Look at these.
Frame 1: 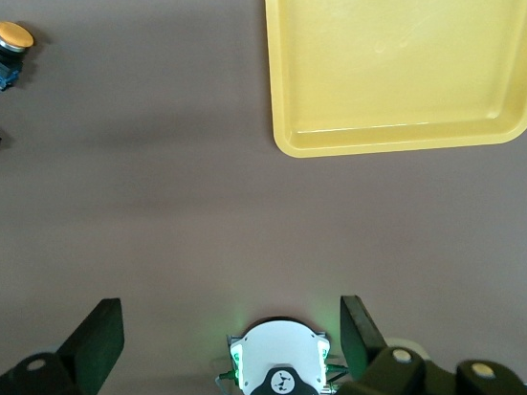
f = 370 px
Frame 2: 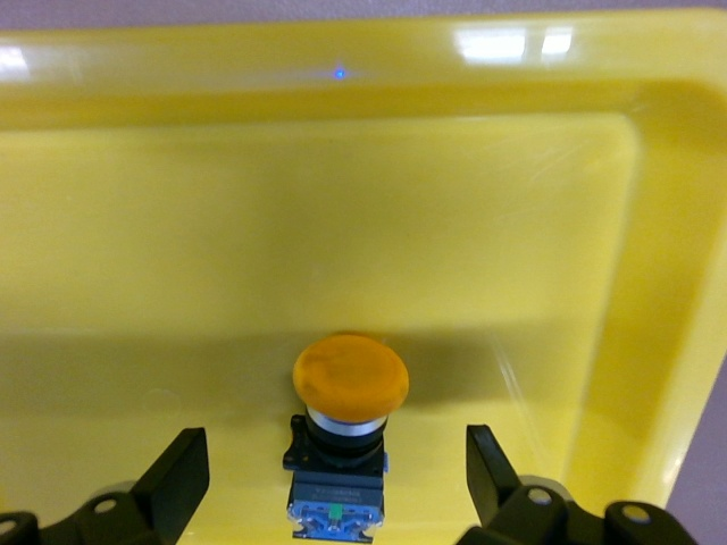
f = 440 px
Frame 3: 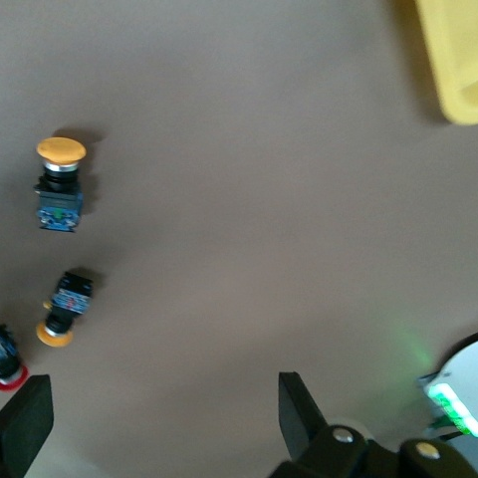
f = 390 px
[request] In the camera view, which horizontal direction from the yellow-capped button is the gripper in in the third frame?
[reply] right
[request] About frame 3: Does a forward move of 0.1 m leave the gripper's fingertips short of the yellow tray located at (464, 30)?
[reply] yes
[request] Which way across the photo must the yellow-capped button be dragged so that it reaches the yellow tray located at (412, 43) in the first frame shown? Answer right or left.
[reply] right
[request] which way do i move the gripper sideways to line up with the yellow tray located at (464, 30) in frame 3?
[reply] right
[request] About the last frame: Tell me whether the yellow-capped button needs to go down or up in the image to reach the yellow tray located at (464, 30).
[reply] up
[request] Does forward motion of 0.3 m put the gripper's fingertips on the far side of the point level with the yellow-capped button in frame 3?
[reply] yes
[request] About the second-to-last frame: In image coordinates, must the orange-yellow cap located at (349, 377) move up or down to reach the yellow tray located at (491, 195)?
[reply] up
